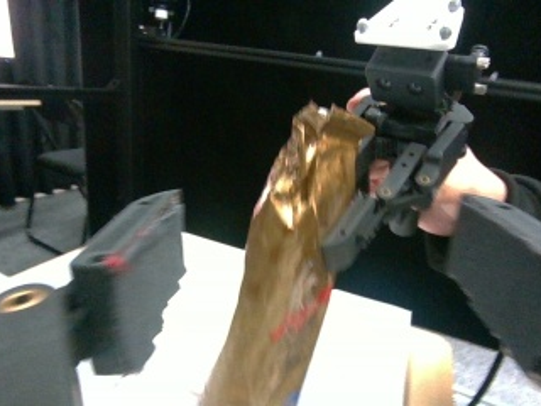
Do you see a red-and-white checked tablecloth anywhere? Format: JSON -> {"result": false}
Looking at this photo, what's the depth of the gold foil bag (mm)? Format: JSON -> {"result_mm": 167}
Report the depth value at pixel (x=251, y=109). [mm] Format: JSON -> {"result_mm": 1288}
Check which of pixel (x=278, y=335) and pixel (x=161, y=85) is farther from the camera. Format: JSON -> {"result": "pixel (x=161, y=85)"}
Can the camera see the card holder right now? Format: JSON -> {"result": false}
